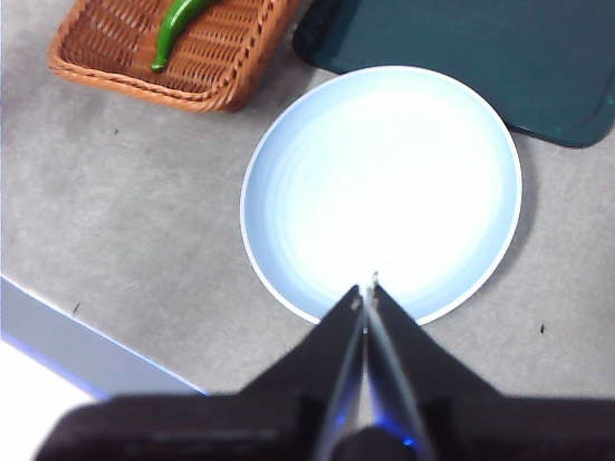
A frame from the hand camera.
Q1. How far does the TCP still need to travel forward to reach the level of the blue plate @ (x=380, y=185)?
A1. Approximately 251 millimeters

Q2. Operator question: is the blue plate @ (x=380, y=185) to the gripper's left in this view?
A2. No

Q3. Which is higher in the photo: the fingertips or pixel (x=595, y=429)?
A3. The fingertips

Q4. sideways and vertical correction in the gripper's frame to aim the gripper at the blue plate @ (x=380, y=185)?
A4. 10 millimeters to the right, 54 millimeters down

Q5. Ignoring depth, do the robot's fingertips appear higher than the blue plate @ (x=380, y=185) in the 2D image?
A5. No

